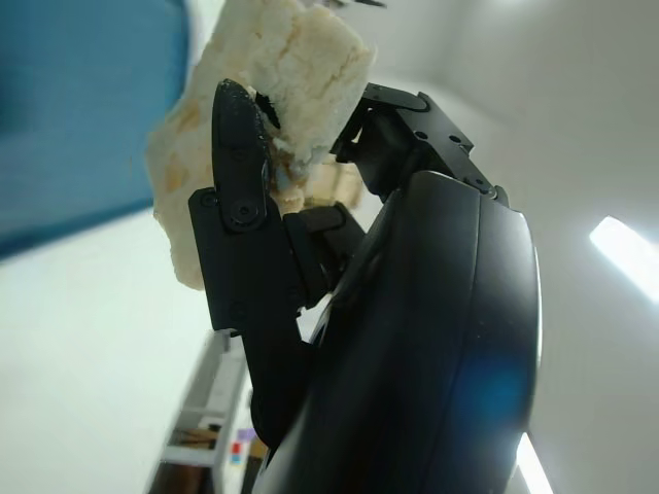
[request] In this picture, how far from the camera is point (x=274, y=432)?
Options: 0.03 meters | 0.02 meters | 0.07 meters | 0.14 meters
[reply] 0.07 meters
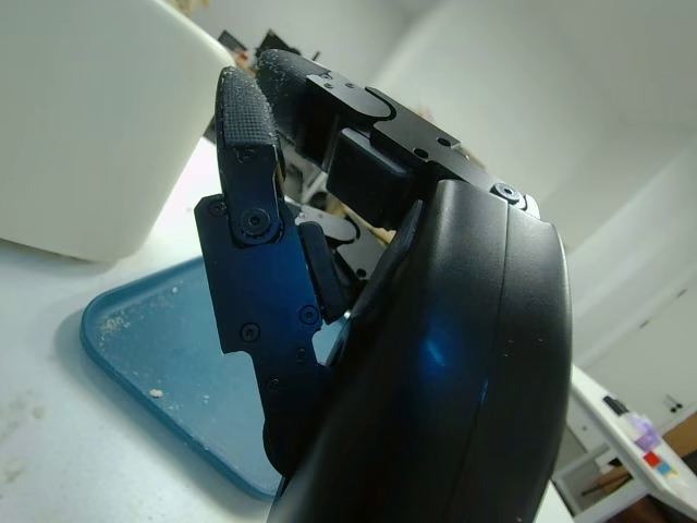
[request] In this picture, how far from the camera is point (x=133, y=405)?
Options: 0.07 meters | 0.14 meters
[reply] 0.14 meters
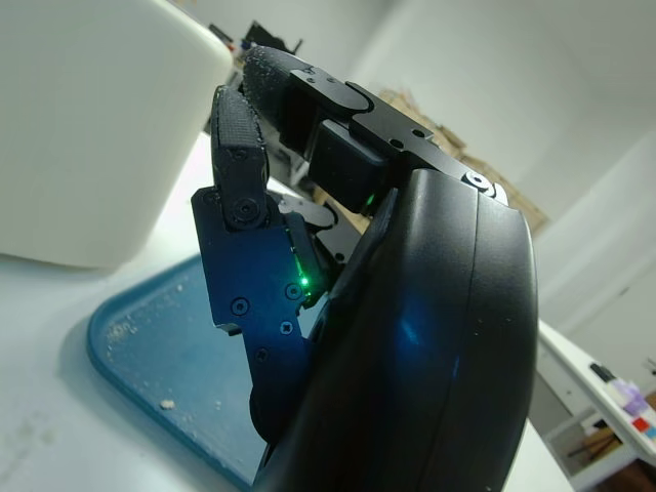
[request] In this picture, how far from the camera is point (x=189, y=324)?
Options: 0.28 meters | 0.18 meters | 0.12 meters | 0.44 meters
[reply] 0.18 meters
